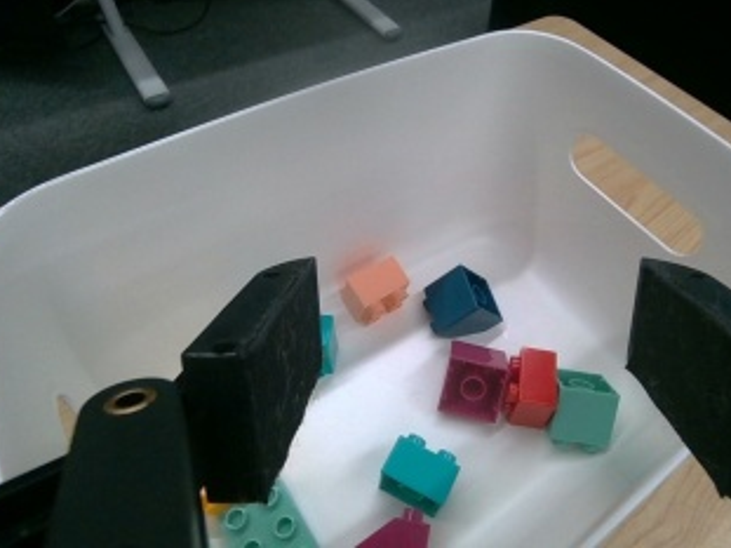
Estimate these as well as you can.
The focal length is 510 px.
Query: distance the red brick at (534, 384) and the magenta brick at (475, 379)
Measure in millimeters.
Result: 30
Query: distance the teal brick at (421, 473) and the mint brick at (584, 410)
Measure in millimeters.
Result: 89
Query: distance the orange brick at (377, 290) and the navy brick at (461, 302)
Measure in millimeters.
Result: 48
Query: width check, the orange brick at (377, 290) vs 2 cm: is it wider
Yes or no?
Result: Yes.
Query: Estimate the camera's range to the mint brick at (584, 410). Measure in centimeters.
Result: 25.8
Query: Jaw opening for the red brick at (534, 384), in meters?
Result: 0.024
